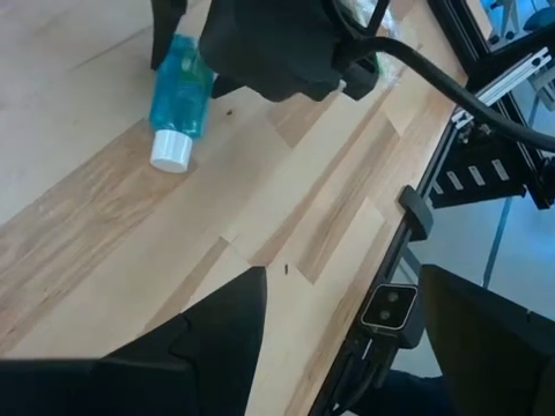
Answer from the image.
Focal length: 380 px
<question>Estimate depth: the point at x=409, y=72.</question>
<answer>About 45.1 cm from the camera.</answer>
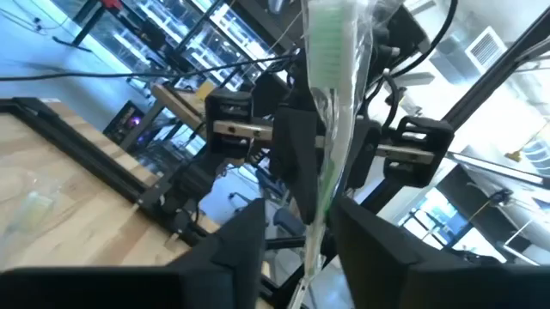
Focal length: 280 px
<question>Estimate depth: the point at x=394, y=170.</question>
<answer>About 23.0 cm from the camera.</answer>
